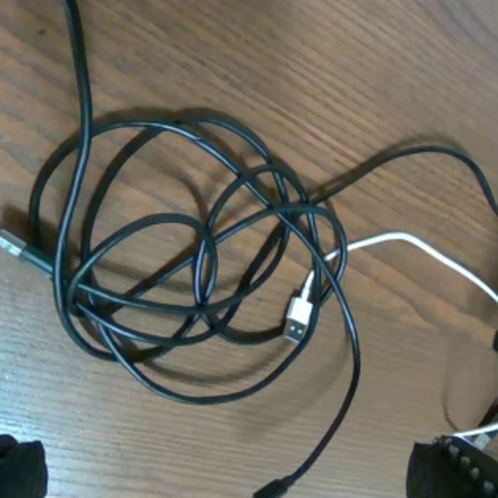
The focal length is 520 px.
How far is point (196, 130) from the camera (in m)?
0.28
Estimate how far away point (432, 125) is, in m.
0.35
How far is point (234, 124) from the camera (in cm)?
28.1
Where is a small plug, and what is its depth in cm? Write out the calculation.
Pixel: (298, 315)
Opposite edges: (291, 341), (302, 298)
Size in pixels = √((302 − 291)² + (341 − 298)²) = 44 px
Physical size ≈ 2.8 cm
Distance from the camera = focal length × physical size / size in pixels = 520 × 2.8 / 44 = 33.1 cm
